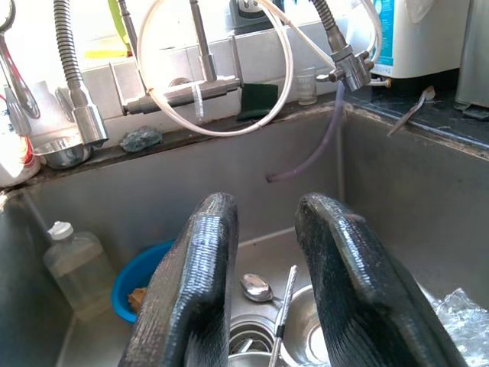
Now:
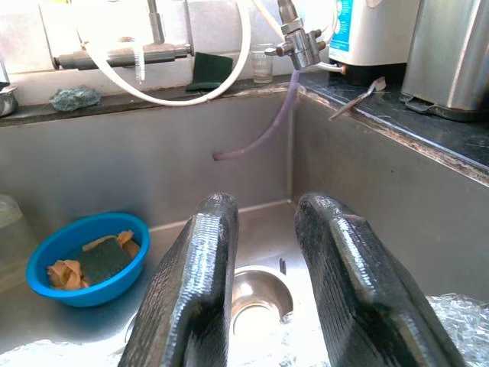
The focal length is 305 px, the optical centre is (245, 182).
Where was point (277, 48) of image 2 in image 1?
[330, 75]
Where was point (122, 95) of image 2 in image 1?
[179, 130]
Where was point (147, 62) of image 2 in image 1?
[203, 99]
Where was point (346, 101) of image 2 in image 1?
[399, 115]
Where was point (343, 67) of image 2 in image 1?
[387, 81]
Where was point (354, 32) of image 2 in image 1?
[397, 47]
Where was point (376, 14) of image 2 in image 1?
[419, 28]
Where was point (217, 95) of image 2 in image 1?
[267, 121]
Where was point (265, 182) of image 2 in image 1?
hidden
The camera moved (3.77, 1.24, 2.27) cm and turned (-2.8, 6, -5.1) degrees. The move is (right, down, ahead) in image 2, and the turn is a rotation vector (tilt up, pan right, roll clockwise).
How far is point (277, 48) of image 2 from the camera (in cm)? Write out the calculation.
In image 1: (330, 75)
Lens distortion: small
Corrected for the turn = (330, 75) rotated by (2.8, -6, 5.1) degrees = (307, 67)
Shift in x = 307 − 277 = 30 px
Pixels from centre = 307 − 245 = 62 px
Depth = (focal length × move right − pixels from centre × move ahead) ÷ shift = (305 × 3.77 − 62 × 2.27) ÷ 30 = (1149.85 − 140.74) ÷ 30 = 1009.11 ÷ 30 = 33.6 cm
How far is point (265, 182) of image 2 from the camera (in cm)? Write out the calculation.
In image 1: hidden, so can't triangulate
Depth ≈ 56.7 cm
